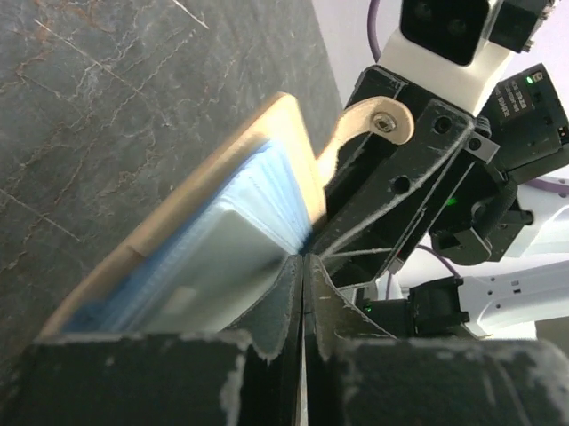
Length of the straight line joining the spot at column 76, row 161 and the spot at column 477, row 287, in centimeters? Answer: roughly 44.4 cm
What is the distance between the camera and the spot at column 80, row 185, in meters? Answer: roughly 0.173 m
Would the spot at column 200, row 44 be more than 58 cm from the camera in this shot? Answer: no
